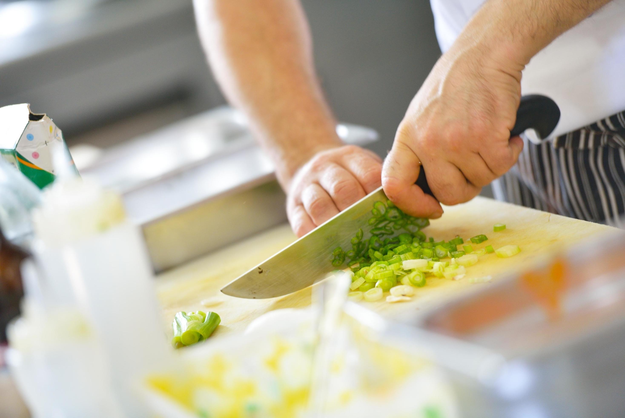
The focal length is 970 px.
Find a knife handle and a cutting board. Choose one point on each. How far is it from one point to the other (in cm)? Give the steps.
Knife handle: pixel (526, 119), depth ≈ 76.3 cm
Cutting board: pixel (450, 225), depth ≈ 81.4 cm
Offset across the image ≈ 10.0 cm
Depth offset = 81.4 - 76.3 = 5.1 cm
Total distance = √(offset across the image² + depth offset²) = √(10.0² + 5.1²) = 11.2 cm
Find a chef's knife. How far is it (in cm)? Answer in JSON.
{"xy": [354, 218], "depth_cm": 75.2}
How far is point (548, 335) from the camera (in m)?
0.479
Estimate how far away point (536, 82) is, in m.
0.851
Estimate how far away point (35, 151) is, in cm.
65.6
